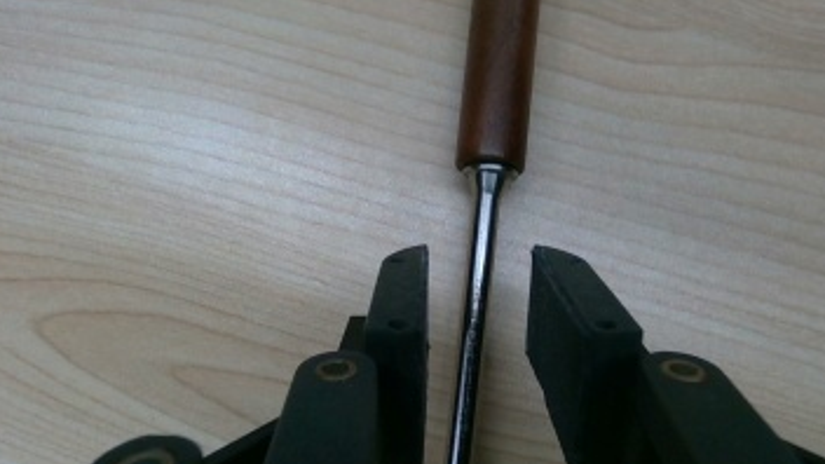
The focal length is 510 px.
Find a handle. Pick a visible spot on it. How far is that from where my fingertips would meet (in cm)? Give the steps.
Where the fingertips would meet: at (477, 285), depth ≈ 11.2 cm
Handle: at (498, 62), depth ≈ 11.2 cm
Forward = object depth - fingertip depth = 11.2 - 11.2 = 0.0 cm
Right of the fingertips ≈ 0.5 cm
Down from the fingertips ≈ -4.9 cm
Distance = sqrt(forward^2 + right^2 + down^2) = sqrt(0.0^2 + 0.5^2 + (-4.9)^2) = 4.9 cm
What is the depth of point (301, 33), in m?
0.143
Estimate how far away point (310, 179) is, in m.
0.138
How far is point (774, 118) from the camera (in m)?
0.138
